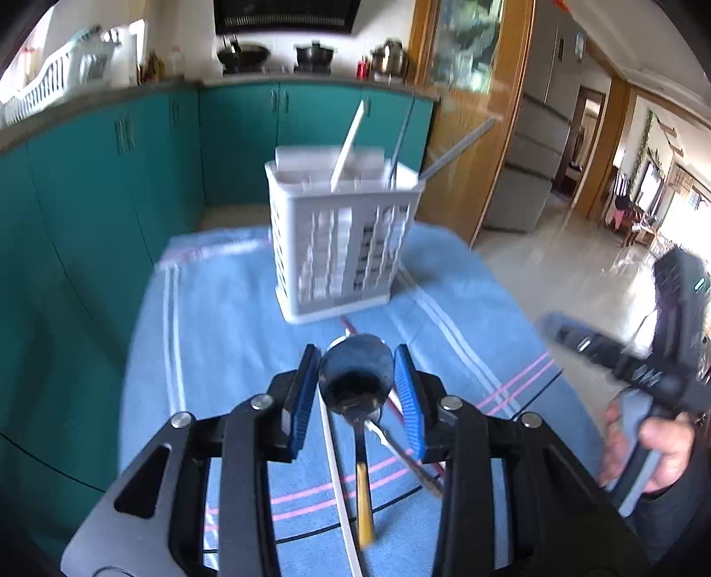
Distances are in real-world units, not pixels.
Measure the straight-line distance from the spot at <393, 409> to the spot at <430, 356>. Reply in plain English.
The estimated distance from the spot at <430, 356> to the spot at <393, 409> is 0.080 m.

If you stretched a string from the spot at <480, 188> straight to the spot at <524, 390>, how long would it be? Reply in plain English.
The Euclidean distance from the spot at <480, 188> to the spot at <524, 390> measures 1.035 m.

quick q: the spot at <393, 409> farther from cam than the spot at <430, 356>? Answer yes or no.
No

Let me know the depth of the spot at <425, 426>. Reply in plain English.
In camera coordinates, the spot at <425, 426> has a depth of 0.067 m.

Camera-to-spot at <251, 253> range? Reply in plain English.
The distance from the camera to the spot at <251, 253> is 0.378 m.

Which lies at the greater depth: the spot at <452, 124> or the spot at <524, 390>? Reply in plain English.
From the camera's viewpoint, the farther of the spot at <452, 124> and the spot at <524, 390> is the spot at <452, 124>.

